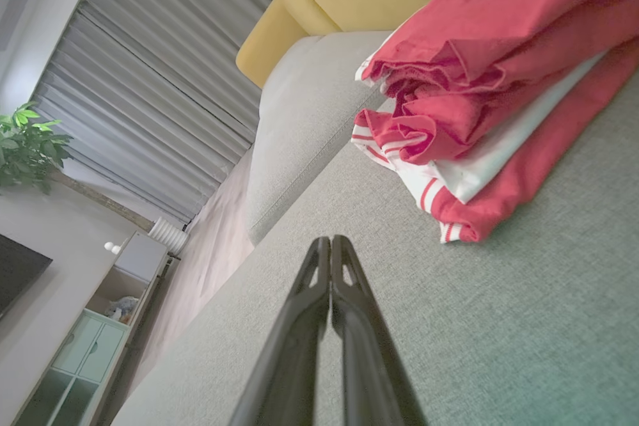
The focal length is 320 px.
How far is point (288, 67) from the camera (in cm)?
174.6
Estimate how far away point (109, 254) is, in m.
2.892
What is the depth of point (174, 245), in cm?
327.8
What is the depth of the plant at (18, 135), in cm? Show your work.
Actual span ≈ 68.1 cm
Endpoints: (18, 107), (19, 185)
Span in the image = sqrt((19 - 18)^2 + (185 - 107)^2) = 78 px
Distance from the camera = focal length * actual span / span in the image = 320 * 68.1 / 78 = 279.4 cm
